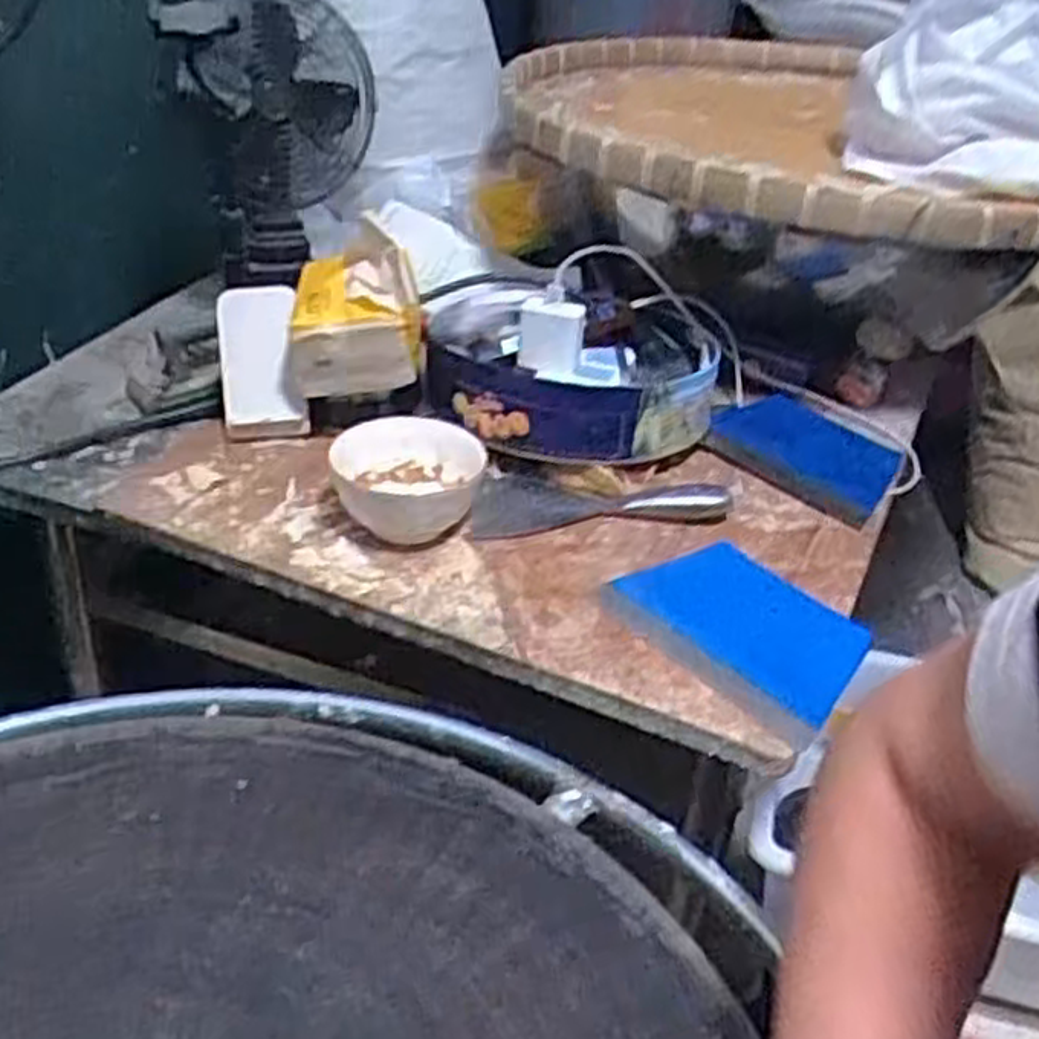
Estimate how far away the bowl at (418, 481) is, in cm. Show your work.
Edges: (327, 463), (488, 463)
True size ≈ 12.5 cm
Apparent size = 488 - 327 = 161 px
Focal length ≈ 1110 px
Distance = focal length * true size / apparent size = 1110 * 12.5 / 161 = 86.2 cm
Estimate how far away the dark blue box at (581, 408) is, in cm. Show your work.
Edges: (426, 348), (713, 408)
True size ≈ 26.6 cm
Apparent size = sqrt((713 - 426)^2 + (408 - 348)^2) = 293 px
Distance = focal length * true size / apparent size = 1110 * 26.6 / 293 = 100.8 cm
